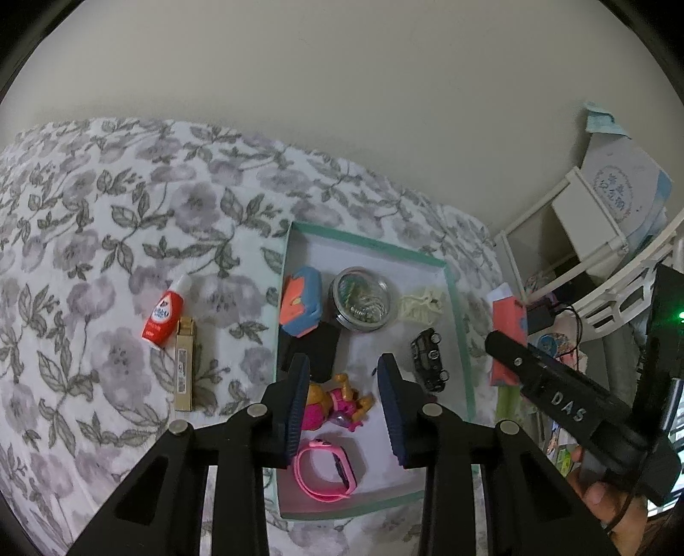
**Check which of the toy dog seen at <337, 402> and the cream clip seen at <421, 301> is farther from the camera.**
The cream clip.

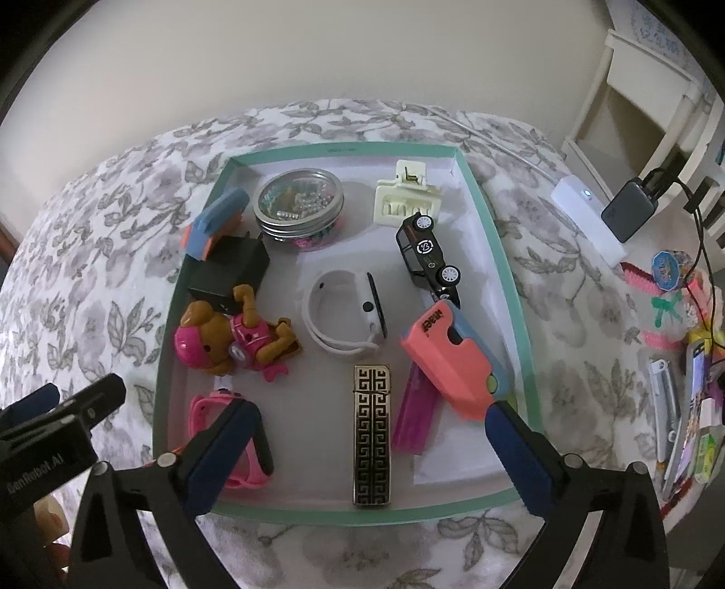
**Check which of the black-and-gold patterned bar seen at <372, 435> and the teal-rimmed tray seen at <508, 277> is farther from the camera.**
The teal-rimmed tray.

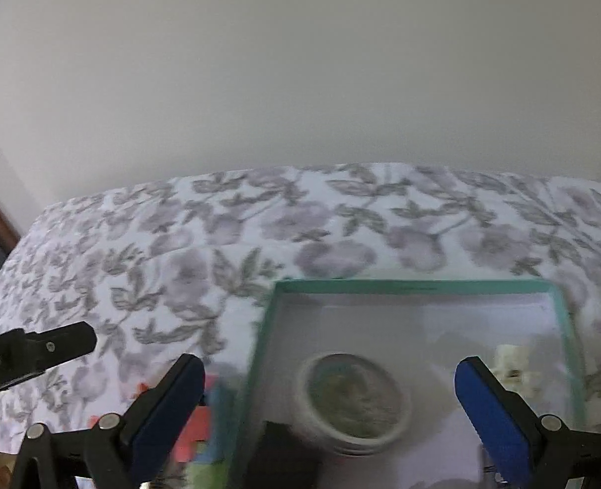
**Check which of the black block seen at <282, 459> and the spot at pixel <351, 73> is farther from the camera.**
The spot at pixel <351, 73>.

